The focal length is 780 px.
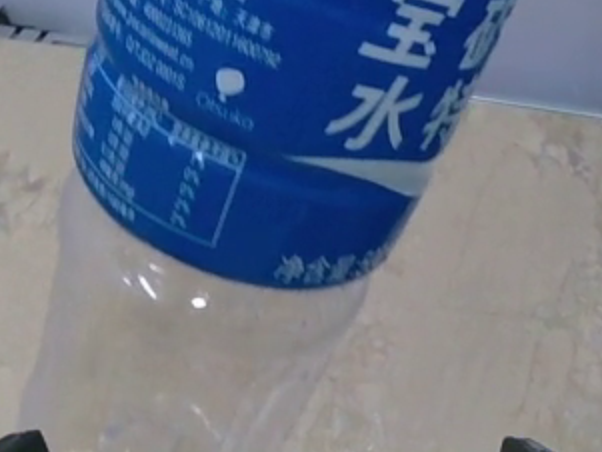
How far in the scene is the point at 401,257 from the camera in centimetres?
59.0

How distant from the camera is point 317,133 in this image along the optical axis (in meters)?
0.117

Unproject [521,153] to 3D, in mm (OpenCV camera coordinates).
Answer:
(184, -59, 659)

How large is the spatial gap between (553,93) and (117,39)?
2.204 feet

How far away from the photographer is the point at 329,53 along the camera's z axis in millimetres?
110

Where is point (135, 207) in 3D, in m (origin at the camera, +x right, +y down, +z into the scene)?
(-0.028, -0.003, 0.133)

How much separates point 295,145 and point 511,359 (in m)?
0.443

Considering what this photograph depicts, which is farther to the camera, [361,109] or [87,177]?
[87,177]

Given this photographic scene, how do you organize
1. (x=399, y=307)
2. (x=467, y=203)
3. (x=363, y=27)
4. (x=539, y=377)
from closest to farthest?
(x=363, y=27) → (x=539, y=377) → (x=399, y=307) → (x=467, y=203)

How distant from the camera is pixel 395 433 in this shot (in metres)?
0.490

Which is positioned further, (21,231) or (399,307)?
(21,231)

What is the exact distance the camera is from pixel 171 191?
0.127m

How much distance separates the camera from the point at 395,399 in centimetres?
50.8

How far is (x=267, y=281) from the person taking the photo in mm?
133

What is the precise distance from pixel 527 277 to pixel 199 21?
19.53 inches

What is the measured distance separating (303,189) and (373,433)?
1.303 feet

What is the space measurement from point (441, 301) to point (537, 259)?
8.4 centimetres

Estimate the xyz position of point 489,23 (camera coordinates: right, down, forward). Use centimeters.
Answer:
(2.7, -2.9, 11.7)

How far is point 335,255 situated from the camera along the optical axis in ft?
0.431

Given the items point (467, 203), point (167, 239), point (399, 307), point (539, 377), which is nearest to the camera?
point (167, 239)

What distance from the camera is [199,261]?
5.22 inches

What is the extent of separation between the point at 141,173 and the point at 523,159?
56.8 centimetres

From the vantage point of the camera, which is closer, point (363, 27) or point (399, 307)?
point (363, 27)
